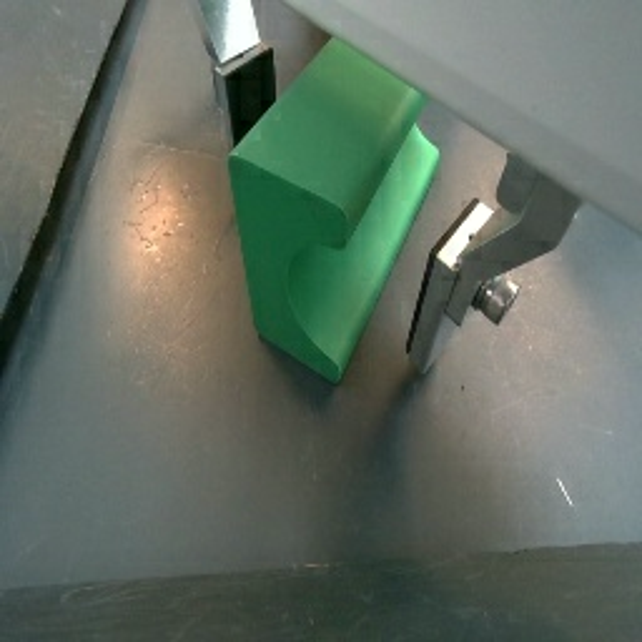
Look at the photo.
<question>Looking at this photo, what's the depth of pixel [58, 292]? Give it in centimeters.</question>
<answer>roughly 15.4 centimeters</answer>
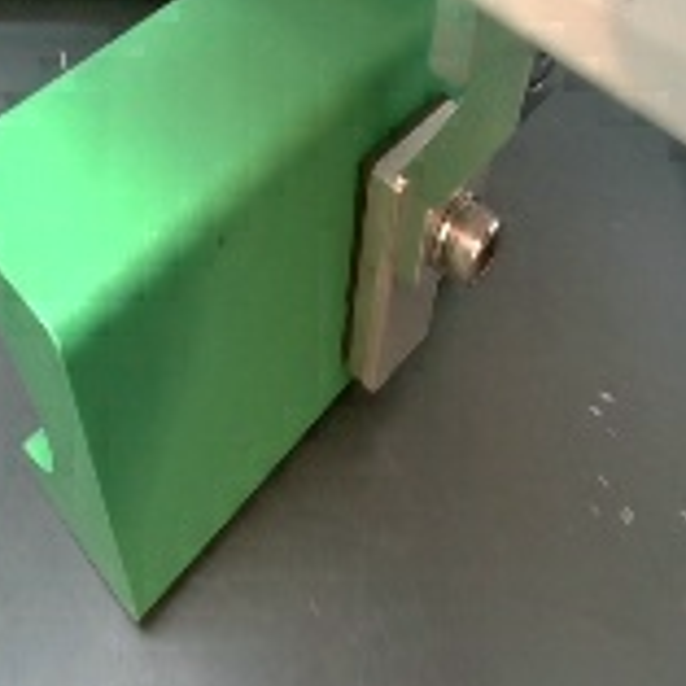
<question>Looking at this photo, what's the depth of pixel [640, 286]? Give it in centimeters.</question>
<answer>roughly 17.7 centimeters</answer>
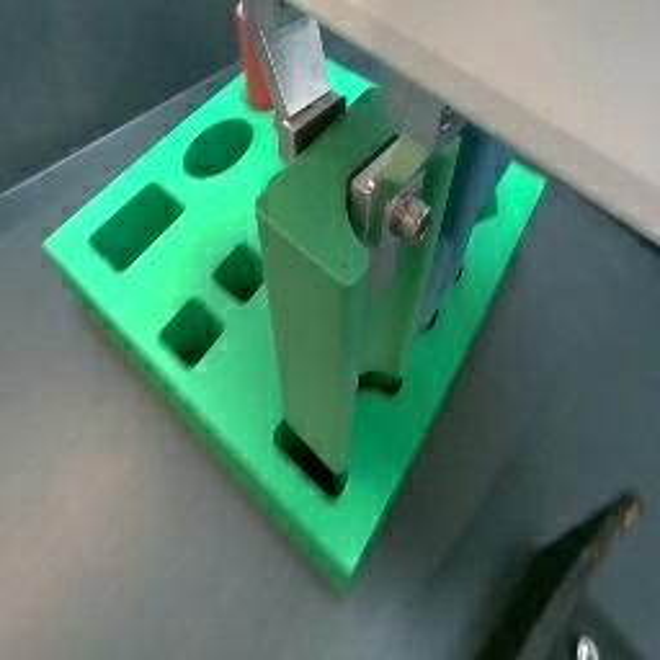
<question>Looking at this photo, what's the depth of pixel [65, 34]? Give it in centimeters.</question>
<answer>roughly 32.2 centimeters</answer>
